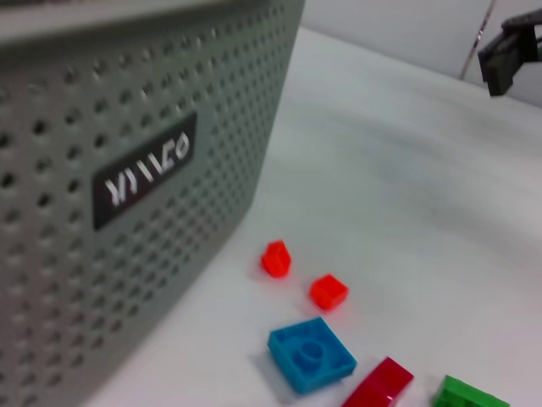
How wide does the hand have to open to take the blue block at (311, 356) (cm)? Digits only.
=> 3.3
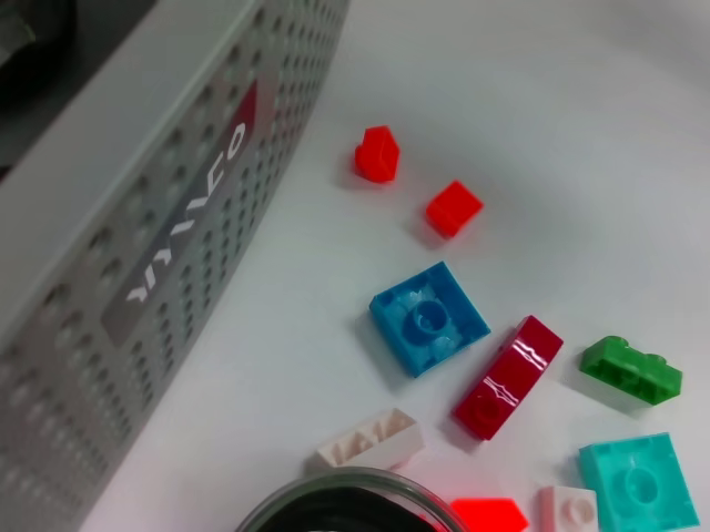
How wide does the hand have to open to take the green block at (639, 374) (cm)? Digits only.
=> 1.6
